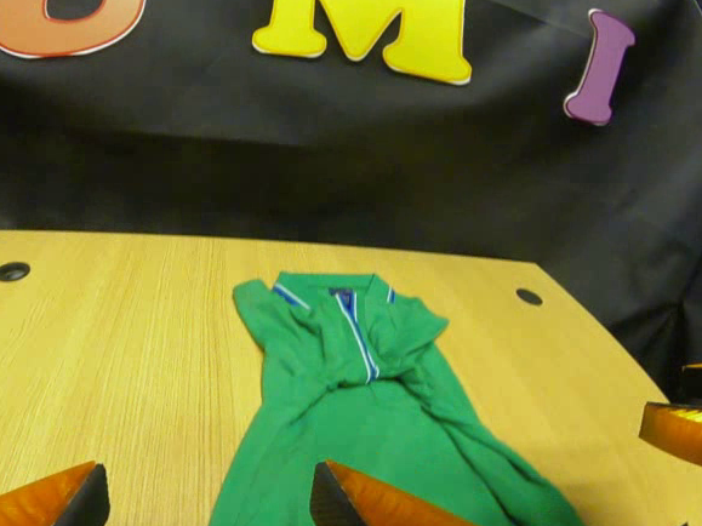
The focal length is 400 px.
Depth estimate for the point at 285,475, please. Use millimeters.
240 mm

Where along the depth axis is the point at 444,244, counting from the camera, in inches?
30.4 in

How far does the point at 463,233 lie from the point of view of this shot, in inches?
30.3 in

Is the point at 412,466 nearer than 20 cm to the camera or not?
no

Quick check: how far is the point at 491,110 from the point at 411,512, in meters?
0.696 m

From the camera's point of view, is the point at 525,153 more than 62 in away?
no

